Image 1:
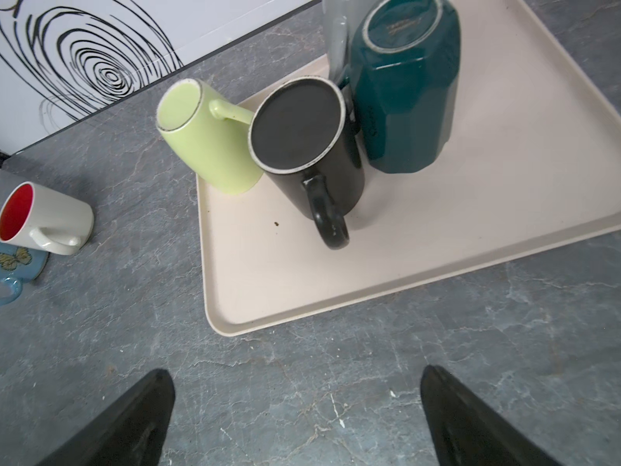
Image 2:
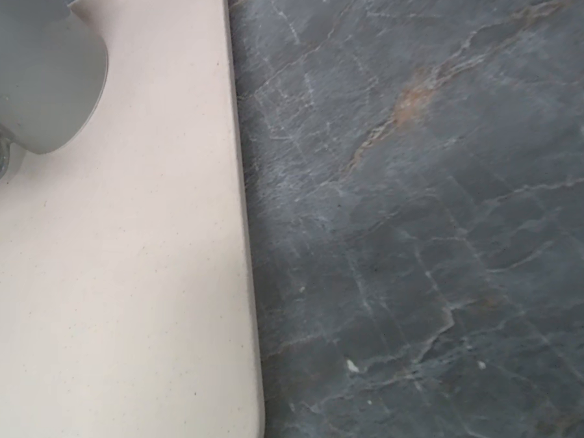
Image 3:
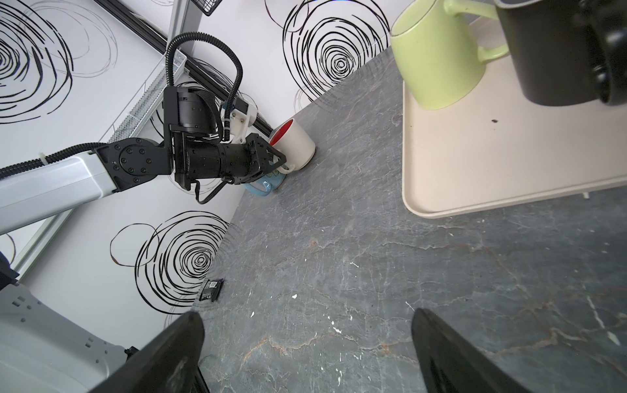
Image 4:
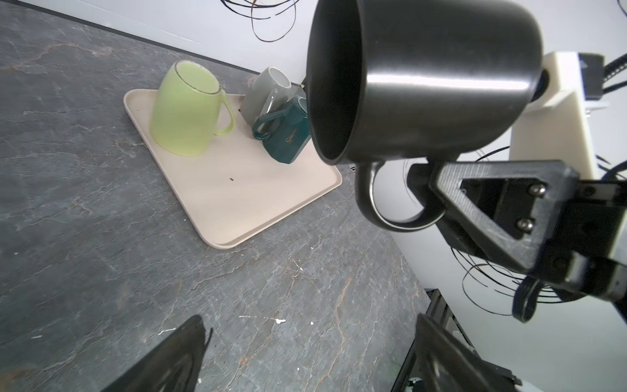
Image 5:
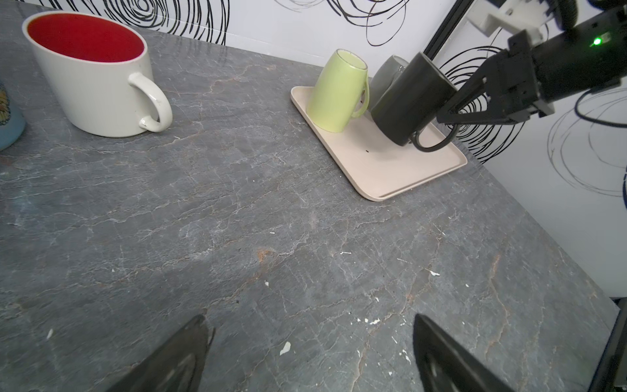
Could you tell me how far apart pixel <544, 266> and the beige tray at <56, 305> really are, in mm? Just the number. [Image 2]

209

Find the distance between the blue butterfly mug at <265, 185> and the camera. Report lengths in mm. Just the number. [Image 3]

561

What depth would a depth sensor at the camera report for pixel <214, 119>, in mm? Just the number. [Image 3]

342

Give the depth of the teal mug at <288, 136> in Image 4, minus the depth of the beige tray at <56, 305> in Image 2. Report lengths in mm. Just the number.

215

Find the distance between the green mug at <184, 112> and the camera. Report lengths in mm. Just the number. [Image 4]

285

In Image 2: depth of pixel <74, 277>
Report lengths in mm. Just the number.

210

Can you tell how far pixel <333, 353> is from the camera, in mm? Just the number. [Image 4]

329

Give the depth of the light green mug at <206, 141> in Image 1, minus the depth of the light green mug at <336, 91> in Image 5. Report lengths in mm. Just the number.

-115

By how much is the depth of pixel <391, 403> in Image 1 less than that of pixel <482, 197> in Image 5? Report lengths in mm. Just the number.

263

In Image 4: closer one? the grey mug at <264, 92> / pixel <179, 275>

pixel <179, 275>

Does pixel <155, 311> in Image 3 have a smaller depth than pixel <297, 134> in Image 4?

No

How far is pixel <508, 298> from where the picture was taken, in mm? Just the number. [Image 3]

163

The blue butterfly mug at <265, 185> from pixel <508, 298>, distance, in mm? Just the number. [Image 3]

484

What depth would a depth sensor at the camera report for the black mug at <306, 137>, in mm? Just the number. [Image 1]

189

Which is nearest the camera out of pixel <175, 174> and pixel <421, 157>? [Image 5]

pixel <175, 174>

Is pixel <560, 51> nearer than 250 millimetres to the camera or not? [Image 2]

Yes

